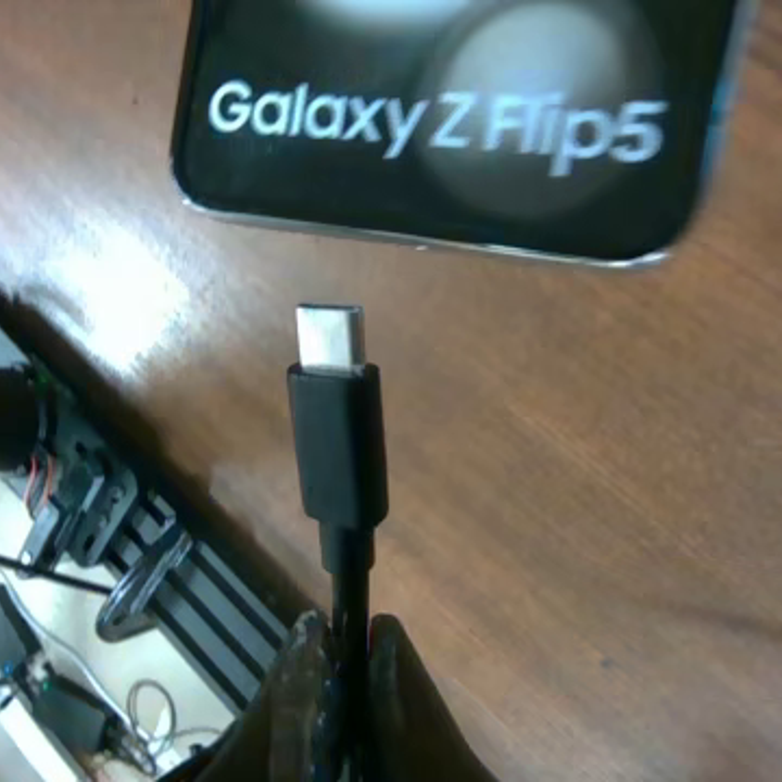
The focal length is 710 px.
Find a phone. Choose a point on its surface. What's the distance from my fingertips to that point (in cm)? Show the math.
Where the fingertips would meet: pixel (357, 648), depth ≈ 9.5 cm
Phone: pixel (498, 127), depth ≈ 8.4 cm
Forward = object depth − fingertip depth = 8.4 − 9.5 = -1.1 cm
Right of the fingertips ≈ 1.7 cm
Down from the fingertips ≈ -6.6 cm
Straight-line distance = √(forward² + right² + down²) = √((-1.1)² + 1.7² + (-6.6)²) = 6.9 cm
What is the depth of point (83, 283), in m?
0.448
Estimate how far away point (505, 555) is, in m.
0.326
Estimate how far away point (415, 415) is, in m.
0.347
